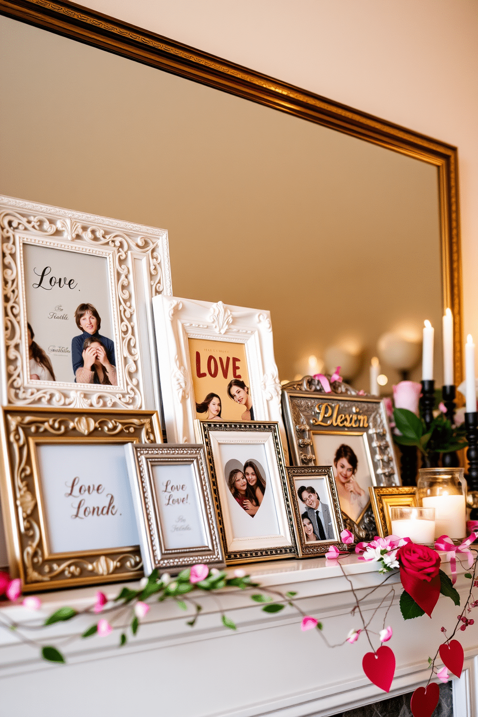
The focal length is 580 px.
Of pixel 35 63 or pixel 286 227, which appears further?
pixel 286 227

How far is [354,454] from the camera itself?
4.14 ft

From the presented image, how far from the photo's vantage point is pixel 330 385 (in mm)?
1305

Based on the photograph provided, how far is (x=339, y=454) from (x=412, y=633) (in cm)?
37

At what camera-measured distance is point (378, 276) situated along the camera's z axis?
1604 millimetres

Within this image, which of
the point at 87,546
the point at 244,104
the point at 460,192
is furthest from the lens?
the point at 460,192

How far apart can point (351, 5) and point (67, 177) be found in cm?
110

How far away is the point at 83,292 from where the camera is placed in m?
0.99

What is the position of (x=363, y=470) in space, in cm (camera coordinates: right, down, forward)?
(27, 24, 126)

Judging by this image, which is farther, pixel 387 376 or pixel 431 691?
pixel 387 376

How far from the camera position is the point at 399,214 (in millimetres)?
1690

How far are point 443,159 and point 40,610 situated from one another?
173 centimetres

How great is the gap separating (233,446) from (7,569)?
1.32 feet

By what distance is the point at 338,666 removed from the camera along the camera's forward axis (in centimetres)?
100

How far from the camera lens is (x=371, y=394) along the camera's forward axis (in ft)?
4.93

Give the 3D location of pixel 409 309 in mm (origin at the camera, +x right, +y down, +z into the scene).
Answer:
(490, -141, 1665)

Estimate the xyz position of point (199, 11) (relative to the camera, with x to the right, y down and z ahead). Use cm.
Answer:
(-9, -83, 139)

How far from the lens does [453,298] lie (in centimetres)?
179

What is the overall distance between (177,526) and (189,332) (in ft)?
1.21

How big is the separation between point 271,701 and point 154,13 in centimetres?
140

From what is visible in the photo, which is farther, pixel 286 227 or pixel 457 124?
pixel 457 124

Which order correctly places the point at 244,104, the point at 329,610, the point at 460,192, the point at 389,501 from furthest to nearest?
the point at 460,192 → the point at 244,104 → the point at 389,501 → the point at 329,610

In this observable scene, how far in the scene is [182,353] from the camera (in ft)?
3.40
